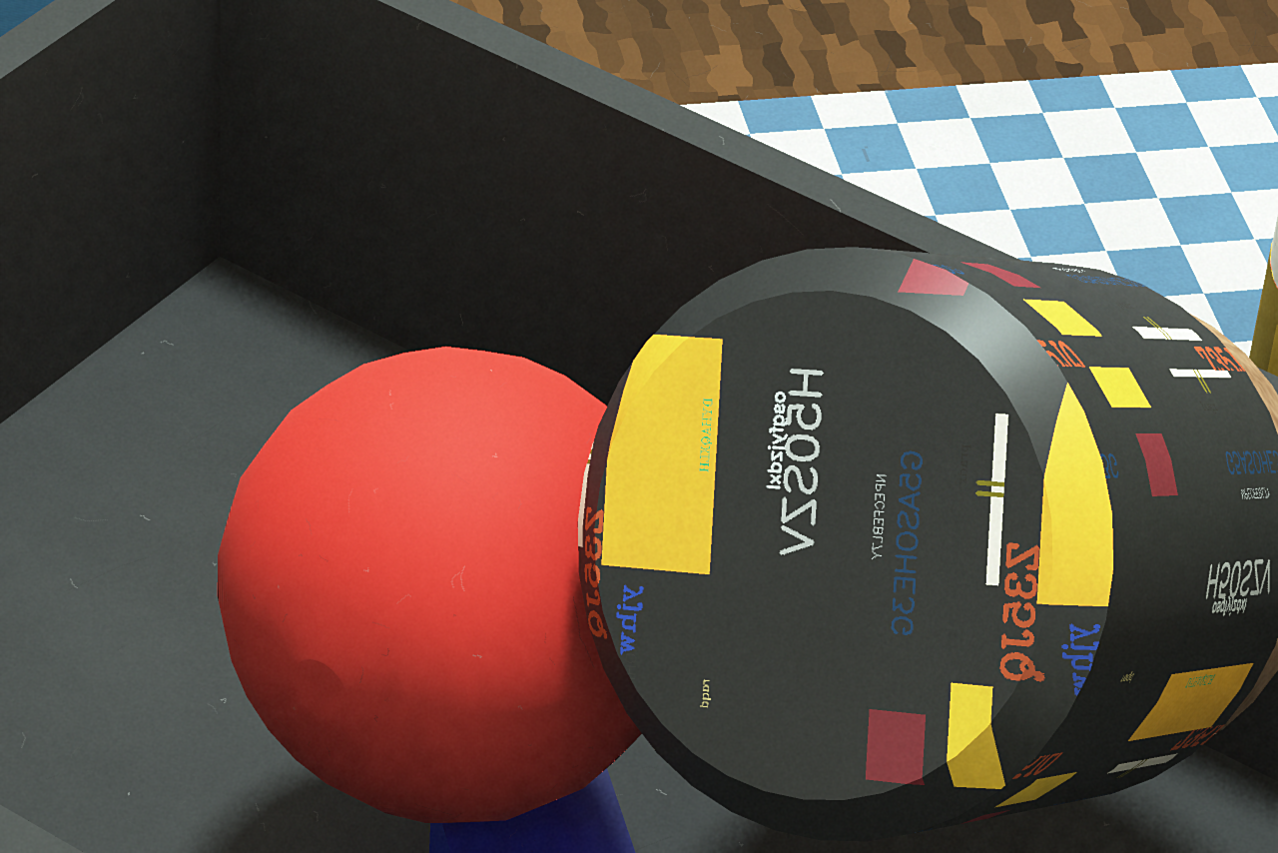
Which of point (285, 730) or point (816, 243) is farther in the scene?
point (816, 243)

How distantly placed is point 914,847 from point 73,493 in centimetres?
16.0

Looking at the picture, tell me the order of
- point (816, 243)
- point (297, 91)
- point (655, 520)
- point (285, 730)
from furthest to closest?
point (297, 91), point (816, 243), point (285, 730), point (655, 520)

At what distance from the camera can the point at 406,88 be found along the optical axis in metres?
0.753

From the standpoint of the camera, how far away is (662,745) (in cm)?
60.3

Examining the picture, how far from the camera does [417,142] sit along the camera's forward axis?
759mm

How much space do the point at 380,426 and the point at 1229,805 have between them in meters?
0.170

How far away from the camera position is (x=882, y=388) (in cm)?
58.3

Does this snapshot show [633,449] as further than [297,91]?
No

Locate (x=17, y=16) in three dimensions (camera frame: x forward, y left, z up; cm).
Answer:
(206.1, 29.1, 19.2)

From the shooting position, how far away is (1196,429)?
609 mm

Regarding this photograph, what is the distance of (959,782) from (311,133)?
0.239 meters

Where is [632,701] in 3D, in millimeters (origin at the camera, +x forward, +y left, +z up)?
(604, 1, -38)

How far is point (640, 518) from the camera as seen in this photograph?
0.600m

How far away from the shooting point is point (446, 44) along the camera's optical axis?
742 millimetres

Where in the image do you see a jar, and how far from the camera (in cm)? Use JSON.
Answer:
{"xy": [931, 538], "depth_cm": 58.0}

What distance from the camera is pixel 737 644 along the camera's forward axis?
23.36 inches

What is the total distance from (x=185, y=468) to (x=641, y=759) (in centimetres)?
10.3
